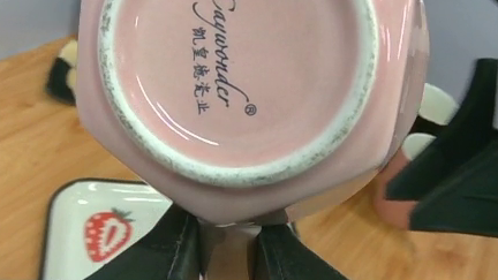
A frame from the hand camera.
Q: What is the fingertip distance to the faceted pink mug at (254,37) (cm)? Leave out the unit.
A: 7.3
